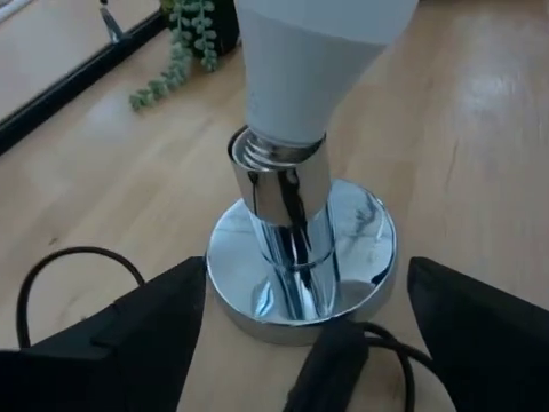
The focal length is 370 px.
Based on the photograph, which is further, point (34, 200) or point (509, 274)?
point (34, 200)

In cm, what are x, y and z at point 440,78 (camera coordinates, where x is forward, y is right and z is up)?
(30.4, 13.6, 10.5)

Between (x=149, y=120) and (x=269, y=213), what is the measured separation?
25.2 cm

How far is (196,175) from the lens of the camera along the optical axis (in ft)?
0.907

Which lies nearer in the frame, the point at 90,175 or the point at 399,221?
the point at 399,221

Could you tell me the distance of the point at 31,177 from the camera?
323 mm

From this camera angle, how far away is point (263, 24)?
0.326 feet

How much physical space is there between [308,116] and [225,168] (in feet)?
0.530

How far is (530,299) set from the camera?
163mm

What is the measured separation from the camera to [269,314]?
6.35 inches

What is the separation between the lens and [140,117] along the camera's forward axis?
0.362 meters

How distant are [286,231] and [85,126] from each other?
1.017 ft

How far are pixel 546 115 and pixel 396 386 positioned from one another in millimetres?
211

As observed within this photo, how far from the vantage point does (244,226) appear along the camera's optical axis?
20.0 cm

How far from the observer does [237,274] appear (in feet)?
0.583

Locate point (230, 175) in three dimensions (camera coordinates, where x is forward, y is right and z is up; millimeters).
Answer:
(268, -32, 22)

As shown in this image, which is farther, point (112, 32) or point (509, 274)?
point (112, 32)
